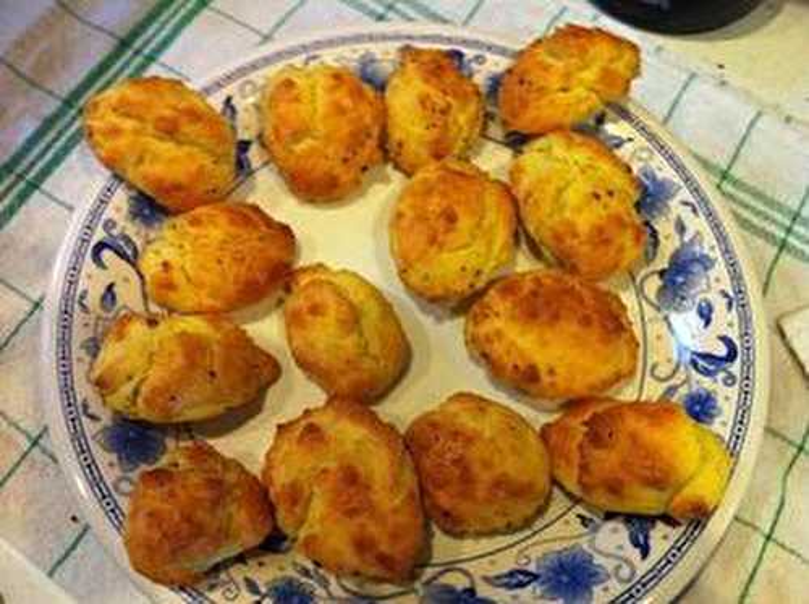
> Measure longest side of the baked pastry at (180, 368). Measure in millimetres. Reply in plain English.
About 71 mm, I think.
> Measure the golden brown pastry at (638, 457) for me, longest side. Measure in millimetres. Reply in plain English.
close to 69 mm
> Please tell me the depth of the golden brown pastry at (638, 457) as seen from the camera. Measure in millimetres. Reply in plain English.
I'd say 617 mm.
